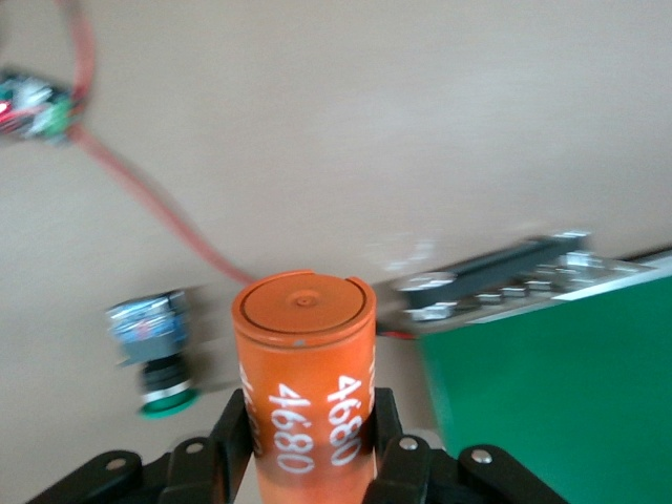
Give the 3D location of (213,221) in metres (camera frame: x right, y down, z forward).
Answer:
(-0.085, -0.024, 0.276)

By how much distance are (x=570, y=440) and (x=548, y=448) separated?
1.3cm

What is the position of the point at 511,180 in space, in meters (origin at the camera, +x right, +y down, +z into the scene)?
(0.118, -0.052, 0.278)

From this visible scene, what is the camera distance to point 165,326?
0.259m

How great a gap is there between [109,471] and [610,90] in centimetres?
33.7

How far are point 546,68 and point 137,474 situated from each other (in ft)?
1.014

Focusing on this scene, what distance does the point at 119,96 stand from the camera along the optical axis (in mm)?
262

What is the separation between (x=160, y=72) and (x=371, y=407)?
0.246 m

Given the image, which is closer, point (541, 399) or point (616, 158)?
point (541, 399)

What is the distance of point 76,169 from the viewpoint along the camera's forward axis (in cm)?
26.8

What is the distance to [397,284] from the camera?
11.25 inches

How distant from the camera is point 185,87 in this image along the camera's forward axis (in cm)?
26.3

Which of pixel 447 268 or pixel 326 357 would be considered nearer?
pixel 326 357

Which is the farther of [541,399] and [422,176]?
[422,176]

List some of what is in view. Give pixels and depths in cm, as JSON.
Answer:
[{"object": "orange cylinder", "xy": [305, 368], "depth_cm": 10.9}]

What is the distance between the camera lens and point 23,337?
284 mm

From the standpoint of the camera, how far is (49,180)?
10.58 inches

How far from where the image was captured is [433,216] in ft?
0.917
